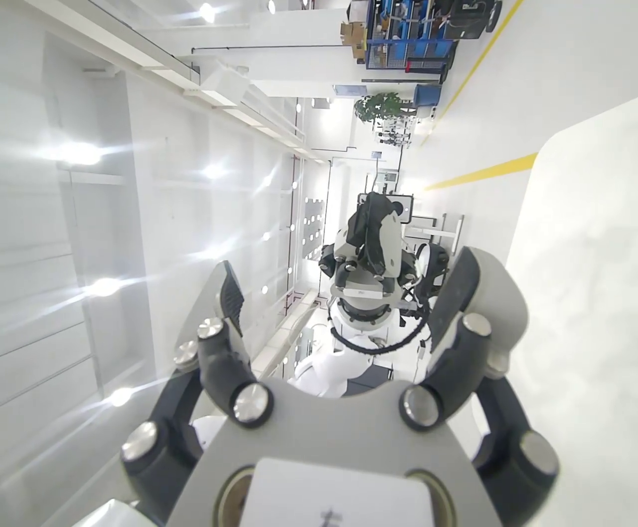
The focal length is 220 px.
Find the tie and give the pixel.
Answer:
[370,240]

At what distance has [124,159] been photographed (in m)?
4.015

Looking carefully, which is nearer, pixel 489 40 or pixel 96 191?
pixel 489 40

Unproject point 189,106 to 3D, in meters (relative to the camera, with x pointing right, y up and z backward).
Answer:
(-3.202, 3.010, -4.757)

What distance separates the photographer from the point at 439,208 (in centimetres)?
375.6

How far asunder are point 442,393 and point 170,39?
7267 millimetres

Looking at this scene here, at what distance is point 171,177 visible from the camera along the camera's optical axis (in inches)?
179.83

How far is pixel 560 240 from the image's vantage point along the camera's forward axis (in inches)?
13.13

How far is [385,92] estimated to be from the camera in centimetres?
541.5

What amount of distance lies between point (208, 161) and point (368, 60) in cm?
417.1

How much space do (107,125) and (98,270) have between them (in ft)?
8.364

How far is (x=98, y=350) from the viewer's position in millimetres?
3940

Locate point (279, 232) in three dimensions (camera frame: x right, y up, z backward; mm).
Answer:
(-2023, 485, -7629)

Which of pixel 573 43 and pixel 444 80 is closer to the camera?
pixel 573 43

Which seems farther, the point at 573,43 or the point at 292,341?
the point at 292,341

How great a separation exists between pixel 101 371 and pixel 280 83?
6.945m

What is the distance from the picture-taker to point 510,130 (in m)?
1.880

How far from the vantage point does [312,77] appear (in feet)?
16.845
